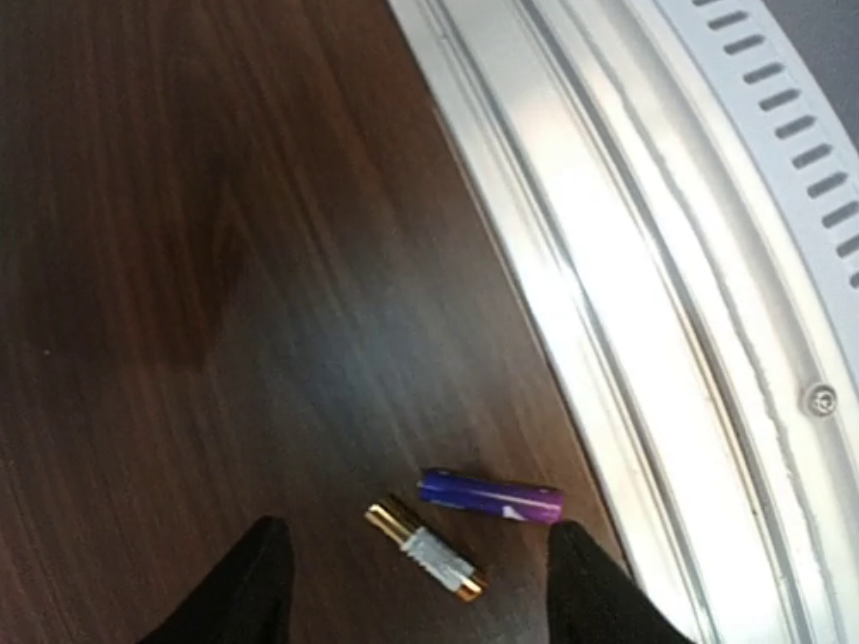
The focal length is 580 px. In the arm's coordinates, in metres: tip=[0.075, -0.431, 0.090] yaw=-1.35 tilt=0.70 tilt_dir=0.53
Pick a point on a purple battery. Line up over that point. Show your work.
Purple battery: pixel (519, 501)
Spot straight below the gripper: (482, 479)
Gap right in the picture ≈ 0.012 m
Gap up in the picture ≈ -0.007 m
Picture right, in the arm's axes = (cos(yaw), sin(yaw)) = (cos(-1.35), sin(-1.35)) = (0.219, -0.976)
Picture up, in the arm's axes = (-sin(yaw), cos(yaw)) = (0.976, 0.219)
Move = gap right × picture right + gap up × picture up = 0.012 × (0.219, -0.976) + (-0.007) × (0.976, 0.219) = (-0.004, -0.013) m
Goal = tip + move = (0.075, -0.431) + (-0.004, -0.013) = (0.071, -0.444) m
Distance to move = √((-0.004)² + (-0.013)²) = 0.014 m
Lined up before the move (within 0.02 m)? 0.014 < 0.02, so yes
